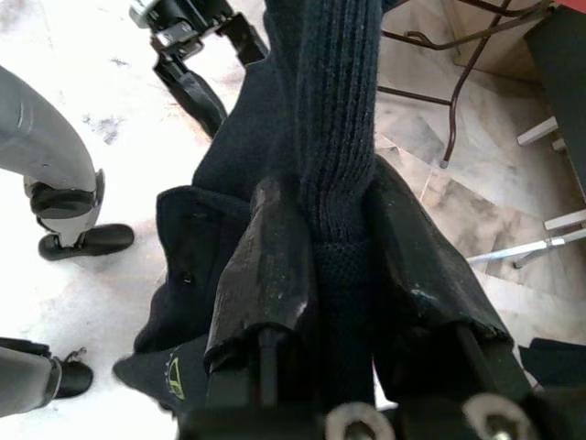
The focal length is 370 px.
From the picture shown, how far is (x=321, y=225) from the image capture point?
0.068 meters

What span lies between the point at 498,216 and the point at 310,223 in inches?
52.91

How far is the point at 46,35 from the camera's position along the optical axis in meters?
0.893

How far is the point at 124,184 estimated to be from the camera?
2.789ft

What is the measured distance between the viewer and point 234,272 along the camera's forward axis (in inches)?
2.43

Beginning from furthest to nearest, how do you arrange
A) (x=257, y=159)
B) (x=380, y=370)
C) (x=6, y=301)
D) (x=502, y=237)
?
(x=502, y=237)
(x=6, y=301)
(x=257, y=159)
(x=380, y=370)

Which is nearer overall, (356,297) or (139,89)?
(356,297)

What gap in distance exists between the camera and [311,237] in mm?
68

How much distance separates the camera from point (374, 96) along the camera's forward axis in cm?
6.1

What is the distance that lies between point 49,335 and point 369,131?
0.858 meters

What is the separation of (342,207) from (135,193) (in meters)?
0.872

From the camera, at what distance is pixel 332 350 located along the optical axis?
65mm

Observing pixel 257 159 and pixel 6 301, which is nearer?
pixel 257 159

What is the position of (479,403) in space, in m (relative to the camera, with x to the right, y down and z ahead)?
(0.032, 0.032, 0.062)

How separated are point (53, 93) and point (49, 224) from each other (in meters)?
0.498

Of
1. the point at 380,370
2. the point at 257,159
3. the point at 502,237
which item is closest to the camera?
the point at 380,370

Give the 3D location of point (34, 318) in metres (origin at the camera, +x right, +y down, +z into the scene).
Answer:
(-0.511, 0.206, 0.718)

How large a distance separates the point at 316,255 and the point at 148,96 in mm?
999

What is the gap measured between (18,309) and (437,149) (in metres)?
1.205

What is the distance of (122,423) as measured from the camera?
713 mm

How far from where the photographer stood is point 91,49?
3.013 feet

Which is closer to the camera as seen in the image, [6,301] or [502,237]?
[6,301]

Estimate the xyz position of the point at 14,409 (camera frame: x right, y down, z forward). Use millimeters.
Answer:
(-300, 209, 392)
